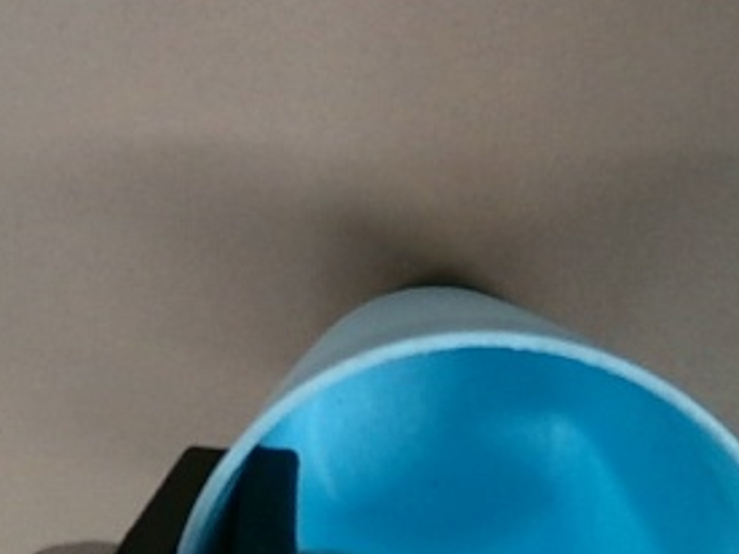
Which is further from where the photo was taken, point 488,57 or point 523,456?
point 523,456

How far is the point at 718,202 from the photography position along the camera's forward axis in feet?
0.61

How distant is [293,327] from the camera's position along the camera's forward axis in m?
0.21

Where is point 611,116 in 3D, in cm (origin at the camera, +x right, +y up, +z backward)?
(4.2, 2.8, -18.1)

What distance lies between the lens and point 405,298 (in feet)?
0.62

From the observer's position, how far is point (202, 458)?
160 mm

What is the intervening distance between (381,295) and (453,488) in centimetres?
4.1

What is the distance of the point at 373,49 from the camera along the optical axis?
18.0 centimetres

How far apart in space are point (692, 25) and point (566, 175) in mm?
33

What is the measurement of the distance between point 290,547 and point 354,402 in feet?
0.25

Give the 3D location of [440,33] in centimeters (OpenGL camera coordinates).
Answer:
(1.2, 4.2, -17.7)

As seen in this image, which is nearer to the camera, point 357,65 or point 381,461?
point 357,65

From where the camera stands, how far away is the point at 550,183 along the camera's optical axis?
188mm

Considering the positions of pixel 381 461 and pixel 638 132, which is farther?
pixel 381 461

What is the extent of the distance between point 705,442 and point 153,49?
0.369 feet

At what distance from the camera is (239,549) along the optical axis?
13.4 centimetres

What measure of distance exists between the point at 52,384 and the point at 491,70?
0.372 ft

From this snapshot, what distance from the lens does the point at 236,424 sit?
0.22m

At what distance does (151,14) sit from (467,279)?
3.01 inches

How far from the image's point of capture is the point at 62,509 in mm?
235

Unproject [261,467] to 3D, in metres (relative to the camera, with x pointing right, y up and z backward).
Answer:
(-0.016, -0.028, -0.156)
